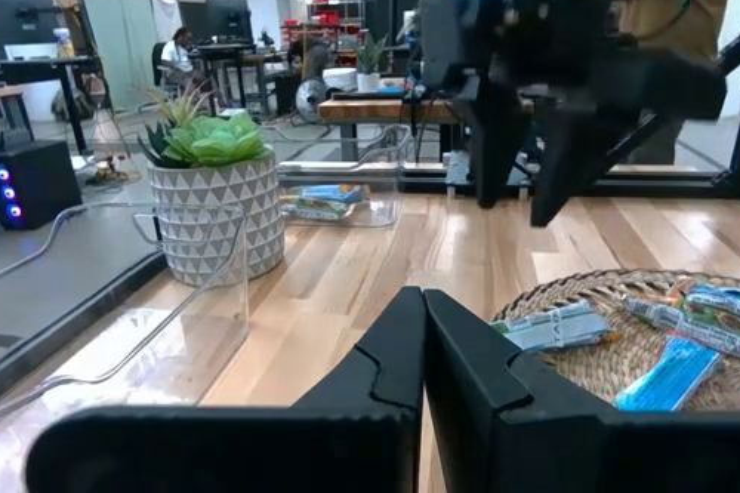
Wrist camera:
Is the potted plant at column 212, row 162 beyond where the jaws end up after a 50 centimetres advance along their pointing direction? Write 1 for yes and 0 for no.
0

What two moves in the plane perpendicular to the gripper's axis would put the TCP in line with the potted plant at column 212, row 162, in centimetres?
left 17.8 centimetres, down 4.0 centimetres

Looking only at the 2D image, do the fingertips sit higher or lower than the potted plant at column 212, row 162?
lower

